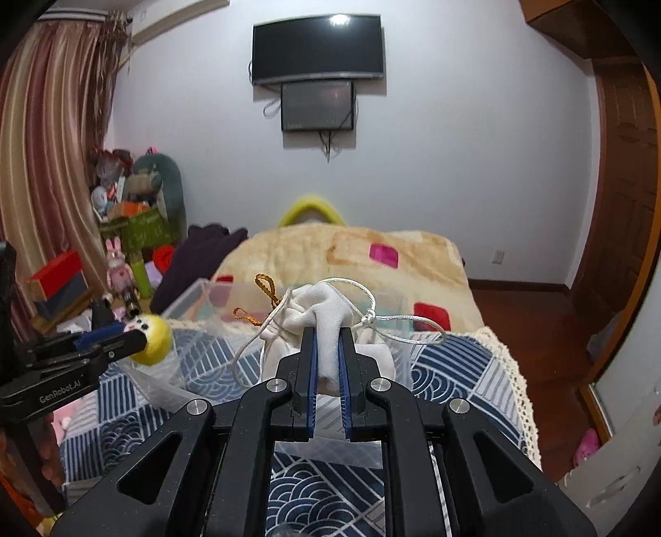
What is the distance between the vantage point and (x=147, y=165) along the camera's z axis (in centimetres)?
132.0

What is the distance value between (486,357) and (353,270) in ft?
1.38

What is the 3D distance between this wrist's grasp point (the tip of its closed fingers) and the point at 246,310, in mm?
207

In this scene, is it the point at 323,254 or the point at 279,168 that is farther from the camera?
the point at 279,168

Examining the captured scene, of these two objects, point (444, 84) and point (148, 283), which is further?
point (444, 84)

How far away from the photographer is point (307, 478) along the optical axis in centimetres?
15.7

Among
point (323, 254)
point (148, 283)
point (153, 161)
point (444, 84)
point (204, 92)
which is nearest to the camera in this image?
point (323, 254)

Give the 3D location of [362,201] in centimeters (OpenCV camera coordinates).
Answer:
(22.4, -42.2, 142.9)

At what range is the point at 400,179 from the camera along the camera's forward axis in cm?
133.1

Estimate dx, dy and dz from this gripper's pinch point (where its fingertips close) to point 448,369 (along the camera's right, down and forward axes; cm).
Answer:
(12.2, 5.7, 9.0)

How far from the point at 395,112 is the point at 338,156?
1.364 feet

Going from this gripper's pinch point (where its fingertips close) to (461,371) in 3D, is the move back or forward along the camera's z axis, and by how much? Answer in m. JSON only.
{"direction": "forward", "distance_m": 0.084}

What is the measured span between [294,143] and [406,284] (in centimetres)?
110.5

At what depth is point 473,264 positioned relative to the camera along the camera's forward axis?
150.9cm

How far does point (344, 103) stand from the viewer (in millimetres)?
1107

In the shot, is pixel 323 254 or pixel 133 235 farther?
pixel 133 235

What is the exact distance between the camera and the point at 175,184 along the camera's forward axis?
139.6 centimetres

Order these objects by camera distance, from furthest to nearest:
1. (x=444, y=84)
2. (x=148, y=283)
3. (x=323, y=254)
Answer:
(x=444, y=84) > (x=148, y=283) > (x=323, y=254)

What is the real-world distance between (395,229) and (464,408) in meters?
1.50

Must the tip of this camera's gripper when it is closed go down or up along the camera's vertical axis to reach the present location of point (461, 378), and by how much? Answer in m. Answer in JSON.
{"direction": "down", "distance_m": 0.063}

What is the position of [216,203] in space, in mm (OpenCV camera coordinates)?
(-705, -471, 1539)

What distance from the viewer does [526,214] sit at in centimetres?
126.8

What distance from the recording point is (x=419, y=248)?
28.71 inches

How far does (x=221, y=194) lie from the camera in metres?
1.51

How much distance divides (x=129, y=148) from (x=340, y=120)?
1617 mm

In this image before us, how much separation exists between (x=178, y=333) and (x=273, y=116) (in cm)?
138.7

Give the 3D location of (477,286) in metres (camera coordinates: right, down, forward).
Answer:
(1.081, 0.084, 1.564)
